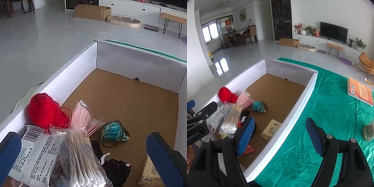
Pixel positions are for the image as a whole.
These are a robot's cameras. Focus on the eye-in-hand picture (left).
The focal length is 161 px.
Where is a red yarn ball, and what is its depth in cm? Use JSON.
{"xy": [46, 110], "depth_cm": 27.6}
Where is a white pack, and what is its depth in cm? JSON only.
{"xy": [33, 157], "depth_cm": 23.5}
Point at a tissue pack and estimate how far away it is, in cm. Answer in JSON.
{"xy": [151, 173], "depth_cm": 25.0}
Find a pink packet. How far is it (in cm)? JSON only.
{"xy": [83, 115], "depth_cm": 33.8}
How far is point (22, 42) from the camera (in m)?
2.109
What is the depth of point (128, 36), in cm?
212.5
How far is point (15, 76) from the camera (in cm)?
150.8
